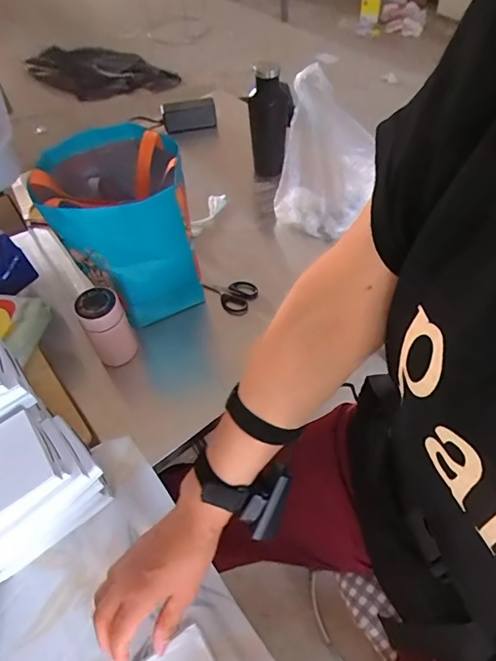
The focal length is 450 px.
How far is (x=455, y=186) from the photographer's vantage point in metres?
0.23

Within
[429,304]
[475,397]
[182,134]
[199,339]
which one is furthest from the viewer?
[182,134]

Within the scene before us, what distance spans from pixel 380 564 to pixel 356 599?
0.595 feet

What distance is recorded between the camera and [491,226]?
8.60 inches

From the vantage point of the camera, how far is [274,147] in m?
1.01

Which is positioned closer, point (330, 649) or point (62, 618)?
point (62, 618)

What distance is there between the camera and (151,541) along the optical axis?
446 millimetres

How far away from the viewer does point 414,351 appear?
27.6 cm

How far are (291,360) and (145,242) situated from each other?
0.35 meters

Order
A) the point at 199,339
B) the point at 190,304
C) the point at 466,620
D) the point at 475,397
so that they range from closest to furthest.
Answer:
1. the point at 475,397
2. the point at 466,620
3. the point at 190,304
4. the point at 199,339

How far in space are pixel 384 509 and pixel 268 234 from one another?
2.067 feet

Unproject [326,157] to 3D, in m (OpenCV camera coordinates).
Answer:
(0.143, -0.316, 0.829)

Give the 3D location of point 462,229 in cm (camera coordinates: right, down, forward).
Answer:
(11.1, -5.2, 23.4)

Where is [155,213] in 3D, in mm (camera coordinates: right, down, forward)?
(-125, -159, 616)

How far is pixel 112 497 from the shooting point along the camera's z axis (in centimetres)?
55.6

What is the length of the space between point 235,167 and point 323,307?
3.265 feet

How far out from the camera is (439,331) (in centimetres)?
25.5

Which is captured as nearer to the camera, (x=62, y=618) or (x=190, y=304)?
(x=62, y=618)

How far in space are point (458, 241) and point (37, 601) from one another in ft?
1.81

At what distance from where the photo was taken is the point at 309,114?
2.717 feet

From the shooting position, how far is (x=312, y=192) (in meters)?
0.87

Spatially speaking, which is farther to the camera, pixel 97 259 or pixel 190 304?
pixel 190 304

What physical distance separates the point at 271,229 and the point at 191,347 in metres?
0.30
